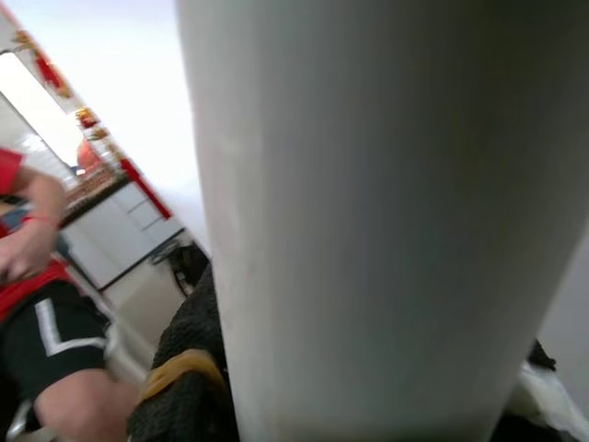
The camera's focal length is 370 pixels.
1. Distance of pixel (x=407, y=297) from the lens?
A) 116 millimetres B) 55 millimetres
B) 55 millimetres
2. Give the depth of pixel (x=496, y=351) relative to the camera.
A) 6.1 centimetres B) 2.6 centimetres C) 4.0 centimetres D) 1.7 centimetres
A) 6.1 centimetres
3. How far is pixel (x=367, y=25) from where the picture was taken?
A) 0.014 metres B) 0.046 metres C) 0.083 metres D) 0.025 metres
B) 0.046 metres
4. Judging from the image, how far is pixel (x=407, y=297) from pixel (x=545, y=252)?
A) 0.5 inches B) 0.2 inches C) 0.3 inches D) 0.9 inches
D) 0.9 inches
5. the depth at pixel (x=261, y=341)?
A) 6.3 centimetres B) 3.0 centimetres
A) 6.3 centimetres
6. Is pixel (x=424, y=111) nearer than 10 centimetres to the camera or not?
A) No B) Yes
B) Yes
